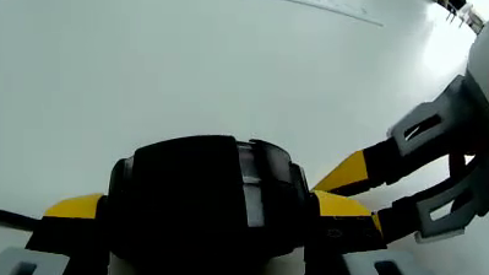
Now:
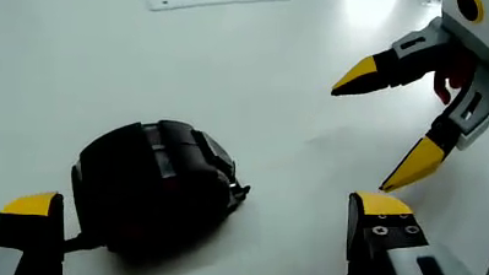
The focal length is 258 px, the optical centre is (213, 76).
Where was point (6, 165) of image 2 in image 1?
[39, 110]
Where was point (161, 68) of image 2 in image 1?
[243, 56]
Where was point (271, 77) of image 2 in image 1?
[352, 105]
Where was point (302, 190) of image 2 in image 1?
hidden
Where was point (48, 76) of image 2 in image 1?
[116, 27]
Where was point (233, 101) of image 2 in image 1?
[311, 119]
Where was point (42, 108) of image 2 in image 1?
[99, 60]
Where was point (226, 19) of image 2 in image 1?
[318, 25]
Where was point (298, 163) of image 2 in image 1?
hidden
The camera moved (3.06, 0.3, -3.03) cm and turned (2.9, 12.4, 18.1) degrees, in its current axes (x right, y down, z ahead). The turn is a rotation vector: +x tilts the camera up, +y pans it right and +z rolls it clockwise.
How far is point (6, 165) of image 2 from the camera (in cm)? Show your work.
Match in image 1: (39, 110)
Lens distortion: too large to triangulate
Depth by eye ≈ 17.4 cm
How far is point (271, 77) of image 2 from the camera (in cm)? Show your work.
Match in image 1: (352, 105)
Lens distortion: too large to triangulate
Depth by eye ≈ 31.4 cm
